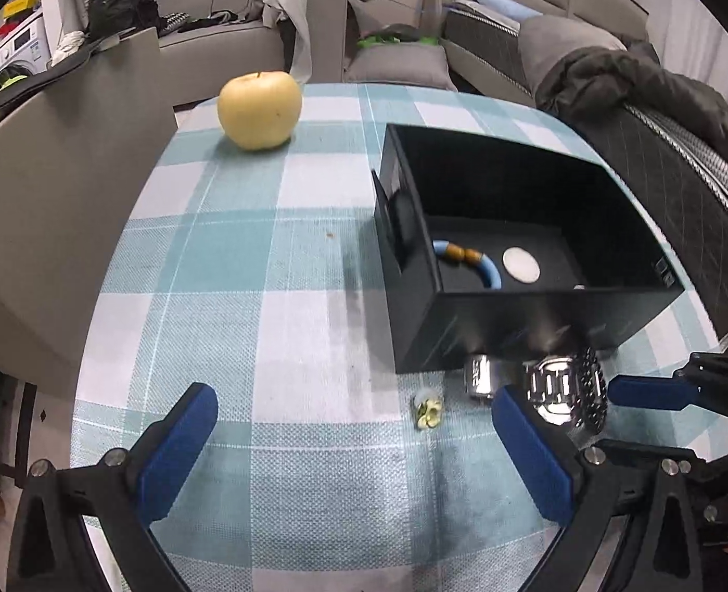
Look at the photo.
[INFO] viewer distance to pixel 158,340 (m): 0.153
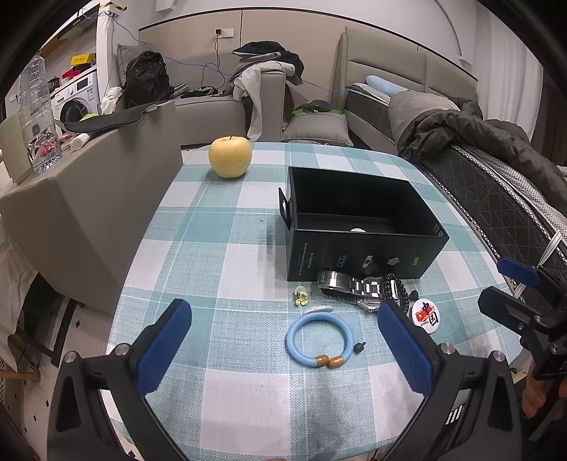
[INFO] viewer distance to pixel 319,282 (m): 0.202
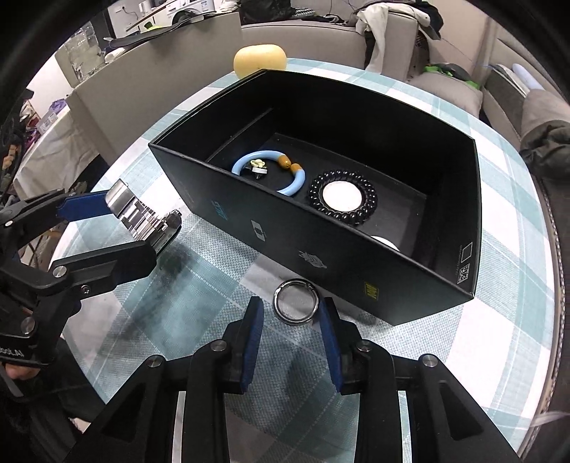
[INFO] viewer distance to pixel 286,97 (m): 0.154
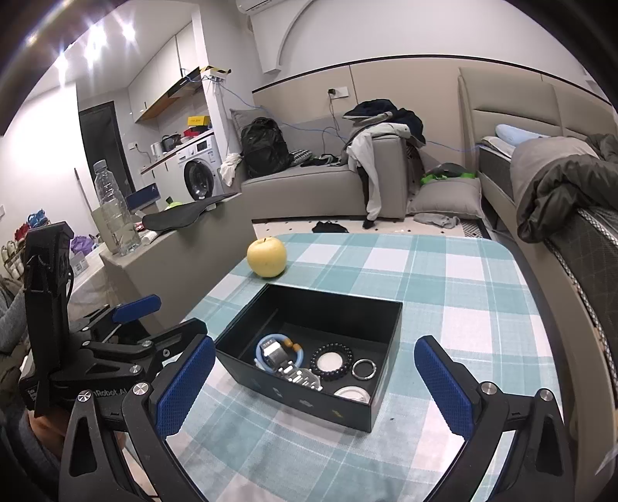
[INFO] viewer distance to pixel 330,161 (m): 1.497
